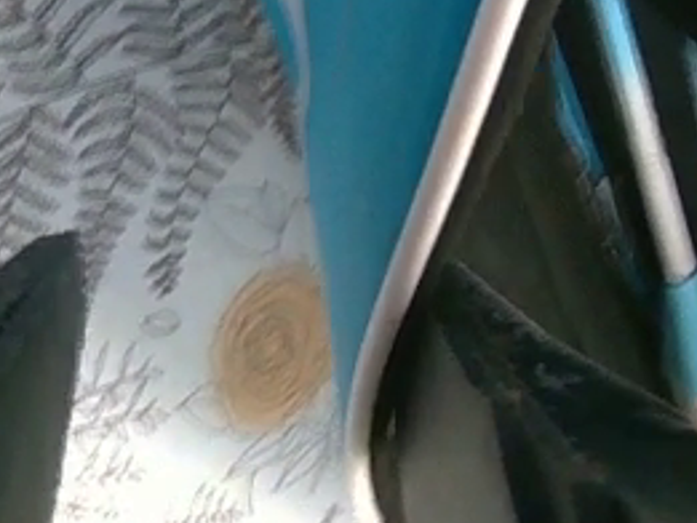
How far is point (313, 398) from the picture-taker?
0.288 m

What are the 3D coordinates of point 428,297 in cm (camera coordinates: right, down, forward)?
(0.8, 0.4, 12.3)

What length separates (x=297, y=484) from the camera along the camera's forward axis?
11.42 inches

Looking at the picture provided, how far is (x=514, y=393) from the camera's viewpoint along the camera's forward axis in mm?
97

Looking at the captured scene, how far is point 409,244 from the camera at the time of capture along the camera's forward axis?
0.120 metres

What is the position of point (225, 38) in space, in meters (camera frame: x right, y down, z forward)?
(-0.027, -0.048, 0.241)

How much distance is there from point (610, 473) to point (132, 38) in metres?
0.167

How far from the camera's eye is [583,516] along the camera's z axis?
0.232ft

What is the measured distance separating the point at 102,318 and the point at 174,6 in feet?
0.215

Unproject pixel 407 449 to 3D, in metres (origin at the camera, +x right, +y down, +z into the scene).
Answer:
(0.007, 0.022, 0.142)

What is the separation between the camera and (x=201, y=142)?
243 millimetres

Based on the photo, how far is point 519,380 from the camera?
0.100 metres

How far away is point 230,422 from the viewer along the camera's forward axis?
0.269 m

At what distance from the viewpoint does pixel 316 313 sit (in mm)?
281
